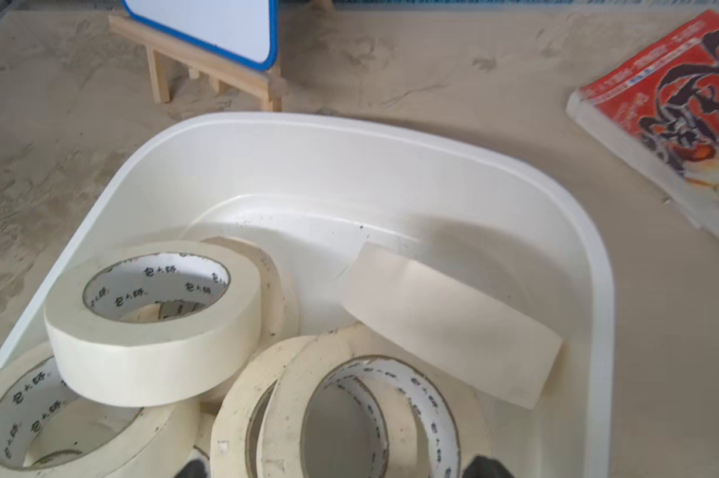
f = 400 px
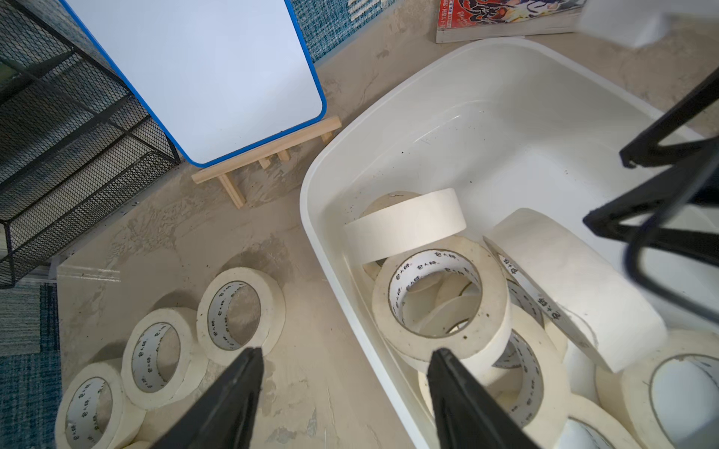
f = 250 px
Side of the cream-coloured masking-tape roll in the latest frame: left.
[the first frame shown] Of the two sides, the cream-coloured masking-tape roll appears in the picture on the right.
